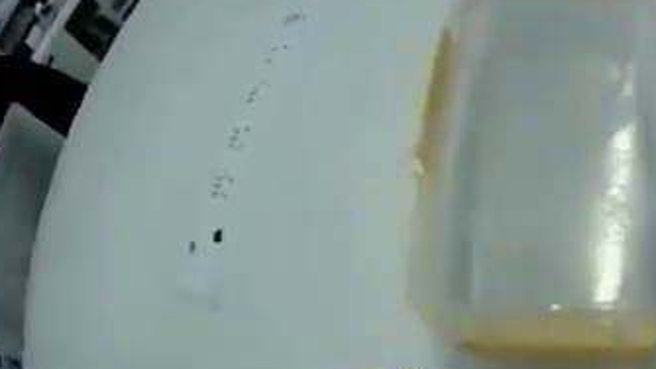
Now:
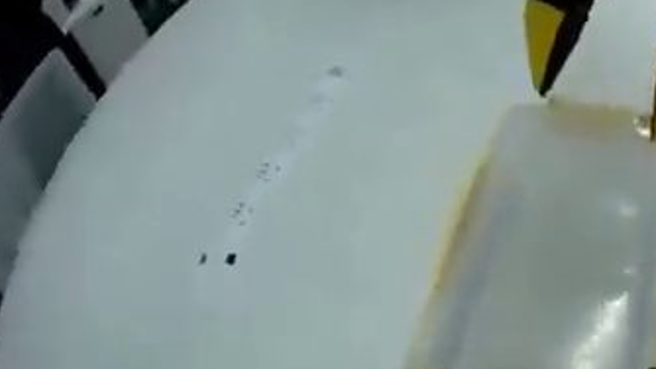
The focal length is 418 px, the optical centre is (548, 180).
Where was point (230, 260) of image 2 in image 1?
[217, 237]
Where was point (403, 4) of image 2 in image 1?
out of view
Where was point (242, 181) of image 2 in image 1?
[215, 154]
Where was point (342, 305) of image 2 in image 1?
[337, 244]
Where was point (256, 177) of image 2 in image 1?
[227, 145]
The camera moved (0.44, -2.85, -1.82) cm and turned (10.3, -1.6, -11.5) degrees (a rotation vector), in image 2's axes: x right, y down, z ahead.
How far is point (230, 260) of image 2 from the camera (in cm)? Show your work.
Match in image 1: (217, 237)
Lens distortion: too large to triangulate
Estimated depth ~ 25.3 cm
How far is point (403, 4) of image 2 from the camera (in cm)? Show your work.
Match in image 1: out of view, so can't triangulate
Estimated depth ~ 43.3 cm
